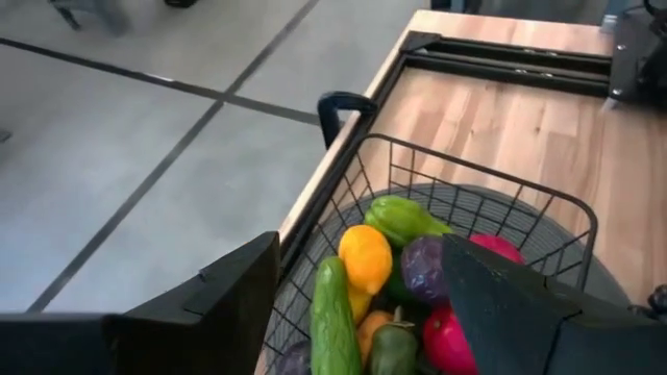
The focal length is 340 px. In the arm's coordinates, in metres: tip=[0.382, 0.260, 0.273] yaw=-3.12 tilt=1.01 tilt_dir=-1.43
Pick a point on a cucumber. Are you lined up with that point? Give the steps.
Cucumber: pixel (332, 319)
Where the gripper would land, going straight down: (394, 364)
Gap right in the image ~ -0.048 m
Gap up in the image ~ 0.036 m
Image right, in the arm's axes = (cos(yaw), sin(yaw)) = (cos(-3.12), sin(-3.12)) = (-1.000, -0.022)
Image up, in the arm's axes = (-sin(yaw), cos(yaw)) = (0.022, -1.000)
Move = gap right * image right + gap up * image up = -0.048 * (-1.000, -0.022) + 0.036 * (0.022, -1.000) = (0.049, -0.035) m
New position = tip + move = (0.382, 0.260) + (0.049, -0.035) = (0.431, 0.225) m
Length of the move = sqrt(0.049**2 + (-0.035)**2) = 0.060 m
Lined up (within 0.02 m)? 0.060 >= 0.02, so no
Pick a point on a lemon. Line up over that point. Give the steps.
Lemon: pixel (366, 258)
Where the gripper would land, going straight down: (394, 364)
Gap right in the image ~ -0.017 m
Gap up in the image ~ 0.091 m
Image right, in the arm's axes = (cos(yaw), sin(yaw)) = (cos(-3.12), sin(-3.12)) = (-1.000, -0.022)
Image up, in the arm's axes = (-sin(yaw), cos(yaw)) = (0.022, -1.000)
Move = gap right * image right + gap up * image up = -0.017 * (-1.000, -0.022) + 0.091 * (0.022, -1.000) = (0.019, -0.091) m
New position = tip + move = (0.382, 0.260) + (0.019, -0.091) = (0.401, 0.169) m
Length of the move = sqrt(0.019**2 + (-0.091)**2) = 0.093 m
Lined up to begin with (within 0.02 m)? 0.093 >= 0.02, so no
